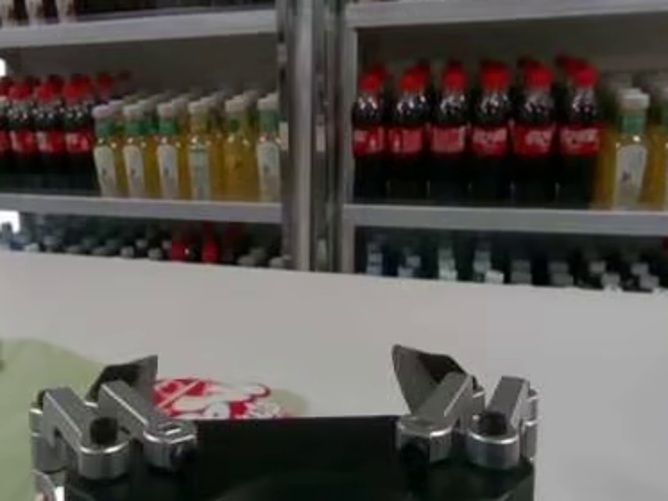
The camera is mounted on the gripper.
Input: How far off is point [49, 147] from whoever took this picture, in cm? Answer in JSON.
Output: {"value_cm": 122.1}
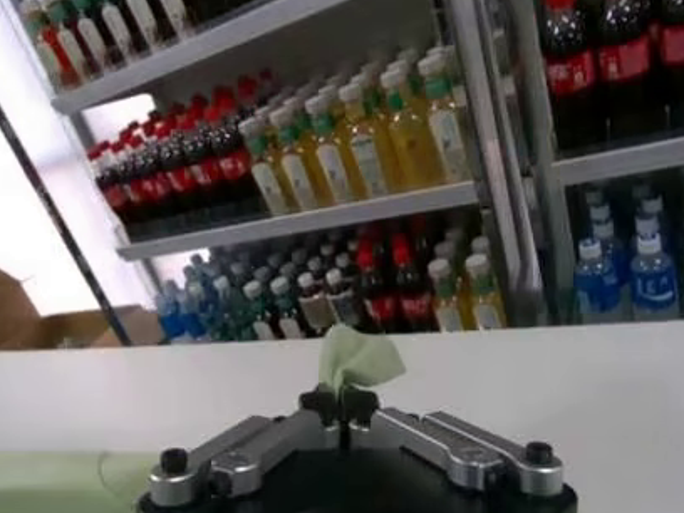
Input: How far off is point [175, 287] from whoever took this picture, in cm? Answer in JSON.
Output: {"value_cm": 140.6}
